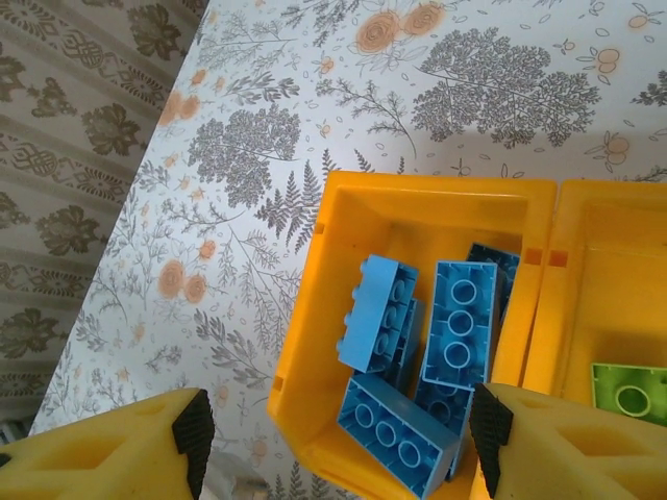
point [467, 161] depth value = 278 mm
the green lego @ [631, 394] distance to camera = 186 mm
depth gap point [115, 49] vs point [273, 239] = 145 mm
depth reading for point [395, 165] = 307 mm
distance the green lego @ [631, 394] to point [536, 43] = 223 mm
point [230, 64] range from camera = 449 mm
